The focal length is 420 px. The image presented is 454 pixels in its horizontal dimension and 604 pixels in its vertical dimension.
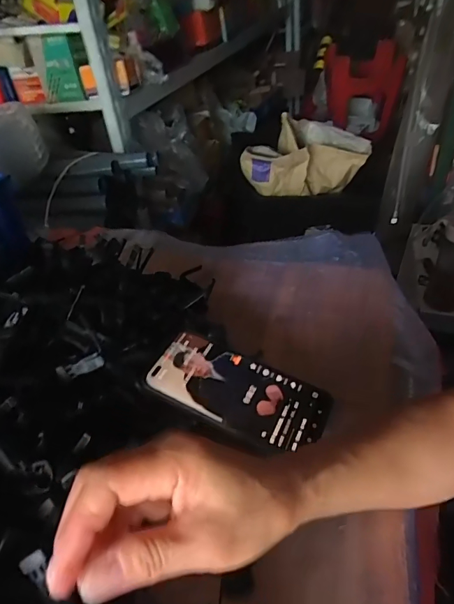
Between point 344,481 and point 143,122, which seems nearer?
point 344,481

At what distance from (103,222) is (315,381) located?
1.859ft

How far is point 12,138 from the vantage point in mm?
830

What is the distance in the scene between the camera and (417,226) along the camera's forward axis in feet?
3.546

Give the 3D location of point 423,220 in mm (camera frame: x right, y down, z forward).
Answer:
(475, -198, 1022)

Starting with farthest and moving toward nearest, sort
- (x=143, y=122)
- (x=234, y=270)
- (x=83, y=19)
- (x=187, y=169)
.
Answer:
(x=187, y=169)
(x=143, y=122)
(x=83, y=19)
(x=234, y=270)

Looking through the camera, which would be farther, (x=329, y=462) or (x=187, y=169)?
(x=187, y=169)

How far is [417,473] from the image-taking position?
0.949ft

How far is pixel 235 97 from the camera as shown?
1.995 metres

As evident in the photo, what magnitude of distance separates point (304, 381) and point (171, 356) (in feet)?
0.425

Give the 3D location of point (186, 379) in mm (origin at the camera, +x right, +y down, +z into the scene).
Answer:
(-37, 71, 387)

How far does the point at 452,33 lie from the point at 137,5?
2.337 ft

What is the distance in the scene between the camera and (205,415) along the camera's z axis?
14.40 inches

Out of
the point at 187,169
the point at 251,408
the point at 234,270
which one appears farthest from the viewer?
the point at 187,169

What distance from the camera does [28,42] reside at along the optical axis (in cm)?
94.2

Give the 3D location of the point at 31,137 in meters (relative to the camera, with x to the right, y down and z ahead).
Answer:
(-0.395, -0.333, 0.852)

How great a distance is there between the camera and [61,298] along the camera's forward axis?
0.393 metres

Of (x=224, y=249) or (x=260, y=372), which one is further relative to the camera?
(x=224, y=249)

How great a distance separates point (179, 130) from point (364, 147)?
0.545 meters

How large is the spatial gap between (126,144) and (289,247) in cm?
62.1

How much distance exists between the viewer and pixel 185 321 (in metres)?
0.444

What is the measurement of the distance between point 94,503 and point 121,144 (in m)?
1.002

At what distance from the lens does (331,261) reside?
22.58 inches
